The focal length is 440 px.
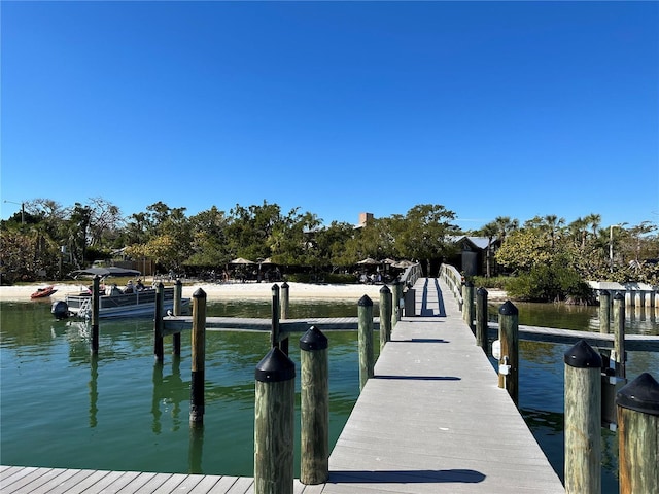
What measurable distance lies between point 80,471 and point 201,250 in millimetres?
56199

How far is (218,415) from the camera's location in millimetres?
10789

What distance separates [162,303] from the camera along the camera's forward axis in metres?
14.9

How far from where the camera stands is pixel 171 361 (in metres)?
16.3

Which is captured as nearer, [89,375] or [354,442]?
[354,442]

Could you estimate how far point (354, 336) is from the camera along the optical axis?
21.8 metres

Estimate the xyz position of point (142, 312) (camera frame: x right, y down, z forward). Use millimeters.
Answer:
(-10662, 3730, 25047)

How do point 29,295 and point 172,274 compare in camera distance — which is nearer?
point 29,295

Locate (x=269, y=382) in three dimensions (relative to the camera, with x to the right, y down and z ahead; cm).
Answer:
(-45, 102, 331)

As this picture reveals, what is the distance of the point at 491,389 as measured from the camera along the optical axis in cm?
623

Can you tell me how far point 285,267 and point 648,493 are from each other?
55.0 metres

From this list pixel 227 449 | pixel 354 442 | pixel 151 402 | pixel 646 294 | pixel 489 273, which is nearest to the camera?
pixel 354 442

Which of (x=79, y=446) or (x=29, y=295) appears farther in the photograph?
(x=29, y=295)

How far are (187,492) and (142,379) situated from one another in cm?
1077

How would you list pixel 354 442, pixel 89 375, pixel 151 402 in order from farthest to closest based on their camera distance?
pixel 89 375, pixel 151 402, pixel 354 442

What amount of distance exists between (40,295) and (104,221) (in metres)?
43.1

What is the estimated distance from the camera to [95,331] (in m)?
17.7

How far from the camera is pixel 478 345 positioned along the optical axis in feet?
29.6

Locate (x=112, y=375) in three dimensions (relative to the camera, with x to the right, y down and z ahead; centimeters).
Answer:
(-724, 428, 1466)

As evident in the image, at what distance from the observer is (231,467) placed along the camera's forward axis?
794 centimetres

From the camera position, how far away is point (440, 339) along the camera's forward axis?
973 cm

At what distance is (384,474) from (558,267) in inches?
1584

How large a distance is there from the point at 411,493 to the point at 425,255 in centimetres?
4403
